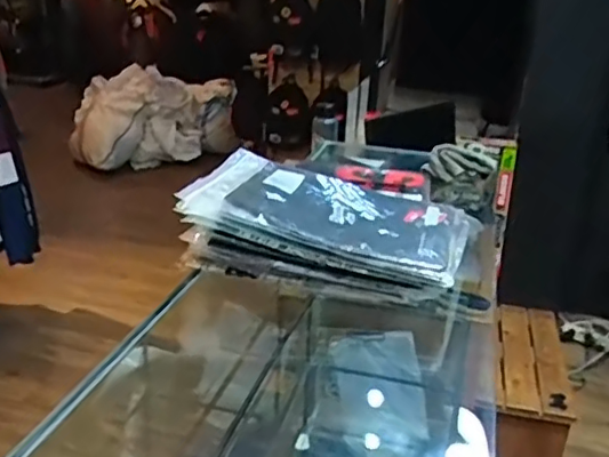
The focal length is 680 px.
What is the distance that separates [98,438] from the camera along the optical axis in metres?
2.30

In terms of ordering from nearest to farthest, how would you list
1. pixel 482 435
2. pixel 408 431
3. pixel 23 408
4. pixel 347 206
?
pixel 347 206
pixel 482 435
pixel 408 431
pixel 23 408

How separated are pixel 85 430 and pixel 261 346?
964 millimetres

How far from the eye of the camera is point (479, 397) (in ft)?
5.83

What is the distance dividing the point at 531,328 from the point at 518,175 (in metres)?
0.66

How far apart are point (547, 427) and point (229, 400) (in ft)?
2.99

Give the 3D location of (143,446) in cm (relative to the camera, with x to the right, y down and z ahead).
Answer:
(-50.2, 67.9, 212.0)

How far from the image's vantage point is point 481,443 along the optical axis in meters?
1.59

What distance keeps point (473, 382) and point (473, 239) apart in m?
0.40

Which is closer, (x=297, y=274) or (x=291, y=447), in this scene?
(x=297, y=274)

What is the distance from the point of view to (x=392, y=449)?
1.74m

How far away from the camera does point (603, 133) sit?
2.61m

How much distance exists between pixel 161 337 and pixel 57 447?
1.779 feet

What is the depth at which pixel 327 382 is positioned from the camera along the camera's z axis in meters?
1.71

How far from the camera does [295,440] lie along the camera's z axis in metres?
1.74

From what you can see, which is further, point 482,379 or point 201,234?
point 482,379

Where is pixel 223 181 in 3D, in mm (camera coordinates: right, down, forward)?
(-116, -68, 968)

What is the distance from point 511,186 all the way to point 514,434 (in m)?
1.10

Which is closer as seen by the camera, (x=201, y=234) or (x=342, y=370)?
(x=201, y=234)

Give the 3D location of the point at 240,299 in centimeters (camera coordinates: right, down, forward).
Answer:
(-17.6, 19.6, 186.2)

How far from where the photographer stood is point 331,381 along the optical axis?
1.71 m

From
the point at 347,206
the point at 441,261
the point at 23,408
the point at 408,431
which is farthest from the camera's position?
the point at 23,408

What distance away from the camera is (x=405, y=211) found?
39.17 inches
